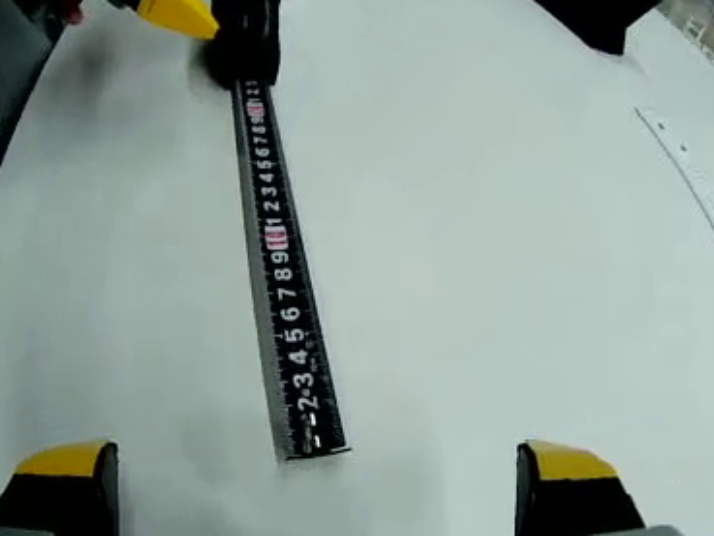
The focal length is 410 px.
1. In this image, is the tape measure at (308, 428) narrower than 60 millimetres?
Yes
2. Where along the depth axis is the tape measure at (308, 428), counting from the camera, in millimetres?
Roughly 149 millimetres
